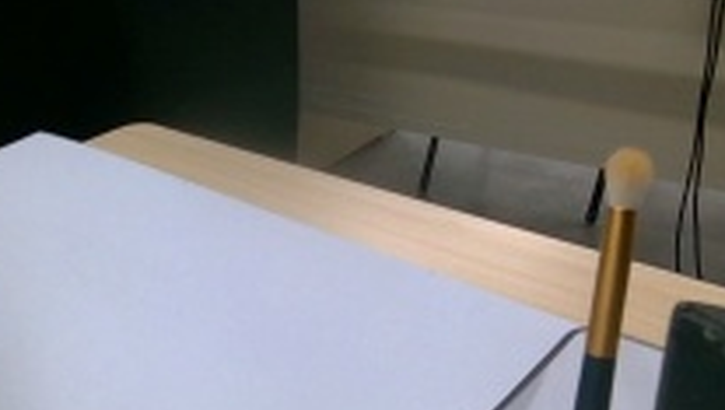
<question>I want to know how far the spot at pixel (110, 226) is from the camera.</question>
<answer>Maybe 46.9 cm.</answer>
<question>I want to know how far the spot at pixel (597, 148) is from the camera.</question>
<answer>Maybe 153.7 cm.</answer>
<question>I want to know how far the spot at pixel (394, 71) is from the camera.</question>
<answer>Maybe 172.8 cm.</answer>
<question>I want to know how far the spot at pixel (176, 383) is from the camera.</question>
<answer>Maybe 33.0 cm.</answer>
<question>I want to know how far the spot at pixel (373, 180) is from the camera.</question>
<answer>Maybe 208.0 cm.</answer>
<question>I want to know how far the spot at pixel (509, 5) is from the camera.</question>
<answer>Maybe 152.9 cm.</answer>
